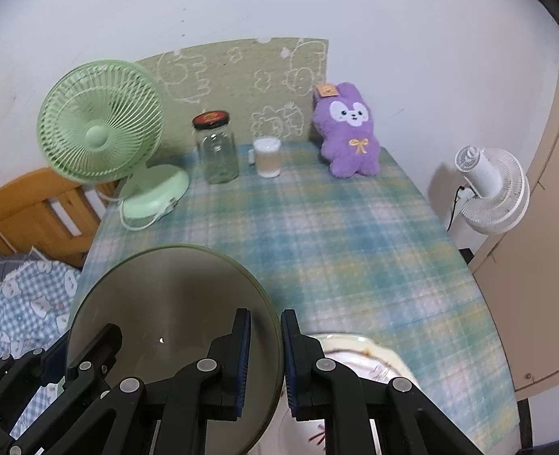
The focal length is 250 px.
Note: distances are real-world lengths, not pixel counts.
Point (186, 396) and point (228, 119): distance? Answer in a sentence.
Measured point to point, point (186, 396) and point (228, 119) are 45.7 centimetres apart.

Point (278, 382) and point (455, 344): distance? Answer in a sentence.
Measured point to point, point (278, 382) and point (455, 344) are 32.8 centimetres apart.

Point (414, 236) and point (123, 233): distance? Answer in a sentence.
Measured point to point, point (414, 236) and point (123, 233) are 54.6 centimetres apart.

